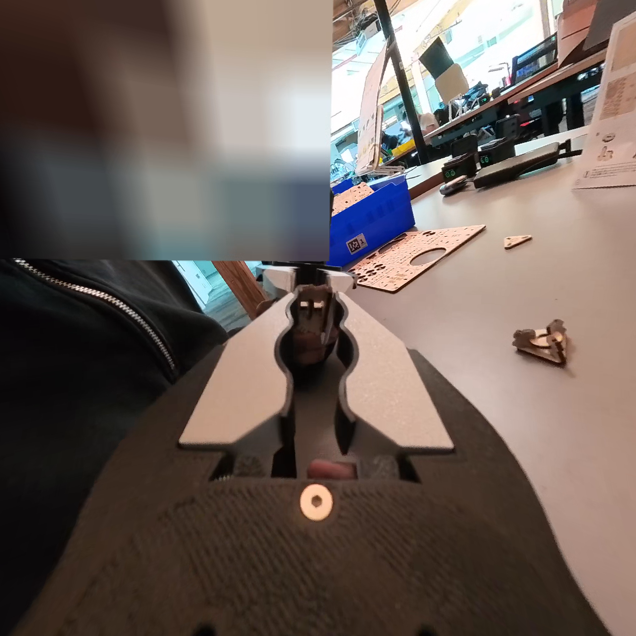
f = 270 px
Depth comparison of the blue plastic bin seen at (373, 220) and the loose wooden triangle seen at (516, 240): the farther is the blue plastic bin.
The camera's distance to the spot at pixel (393, 399) comes out to 7.5 centimeters.
When the spot at pixel (404, 370) and the printed paper sheet seen at (606, 131) are compared by distance to the camera, the closer is the spot at pixel (404, 370).
The spot at pixel (468, 249) has a depth from the camera of 36.2 centimeters.
The camera's distance to the spot at pixel (336, 300) comes out to 12.3 centimeters.
The camera sees the spot at pixel (456, 181) at a depth of 61.9 centimeters.
